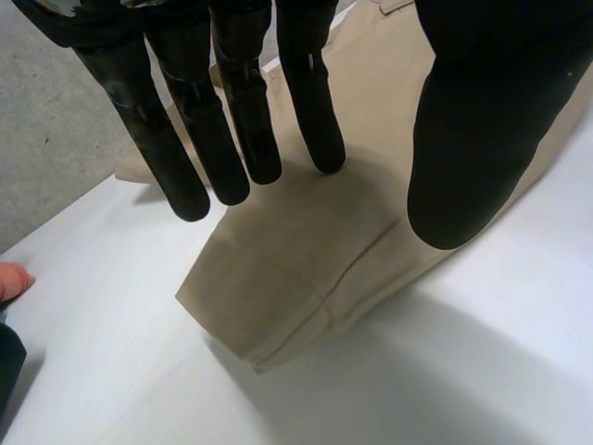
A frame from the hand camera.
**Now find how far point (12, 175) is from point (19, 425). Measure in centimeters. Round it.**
Close to 48 centimeters.

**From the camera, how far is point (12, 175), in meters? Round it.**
Estimated at 0.57 meters.

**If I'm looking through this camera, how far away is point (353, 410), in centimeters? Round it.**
Close to 16 centimeters.

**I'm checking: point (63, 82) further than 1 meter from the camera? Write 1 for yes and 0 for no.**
0

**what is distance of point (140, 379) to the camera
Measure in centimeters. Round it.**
Maybe 21 centimeters.

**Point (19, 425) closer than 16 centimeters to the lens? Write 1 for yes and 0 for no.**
0

